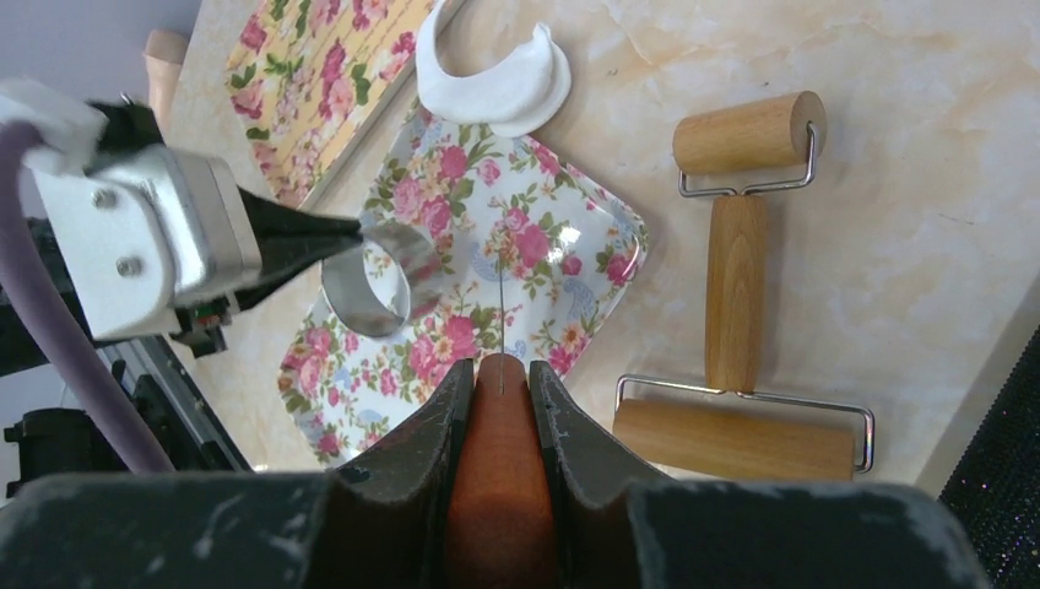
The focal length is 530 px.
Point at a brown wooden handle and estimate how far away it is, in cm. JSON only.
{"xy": [738, 211], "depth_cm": 23.9}
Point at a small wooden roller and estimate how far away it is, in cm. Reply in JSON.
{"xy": [767, 134], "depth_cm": 22.0}
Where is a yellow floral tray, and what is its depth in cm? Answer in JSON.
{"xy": [319, 61], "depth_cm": 46.3}
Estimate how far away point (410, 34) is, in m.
0.40
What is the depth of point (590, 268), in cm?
31.0
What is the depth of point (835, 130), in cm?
24.6
